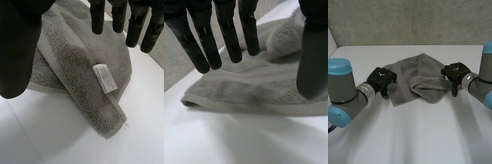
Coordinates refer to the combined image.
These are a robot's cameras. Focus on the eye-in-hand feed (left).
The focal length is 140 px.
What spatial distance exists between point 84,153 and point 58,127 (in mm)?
43

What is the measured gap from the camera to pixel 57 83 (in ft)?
0.625

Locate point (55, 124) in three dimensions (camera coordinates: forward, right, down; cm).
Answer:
(16.1, -3.1, 5.0)

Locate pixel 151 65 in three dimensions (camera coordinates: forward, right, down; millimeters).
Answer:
(472, 252, -62)

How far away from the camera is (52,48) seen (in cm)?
19.2

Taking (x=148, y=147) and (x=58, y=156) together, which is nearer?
(x=58, y=156)

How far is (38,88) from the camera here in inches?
7.00

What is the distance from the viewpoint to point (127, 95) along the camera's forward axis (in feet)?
0.895

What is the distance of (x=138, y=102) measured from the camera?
27.4 cm

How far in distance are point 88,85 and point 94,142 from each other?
76 millimetres

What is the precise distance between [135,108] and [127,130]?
0.060m

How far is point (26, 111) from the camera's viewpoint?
0.513 feet

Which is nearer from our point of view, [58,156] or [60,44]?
[58,156]

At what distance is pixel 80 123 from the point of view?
0.177m

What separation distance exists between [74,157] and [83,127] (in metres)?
0.037

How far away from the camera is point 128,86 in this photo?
29.6 centimetres
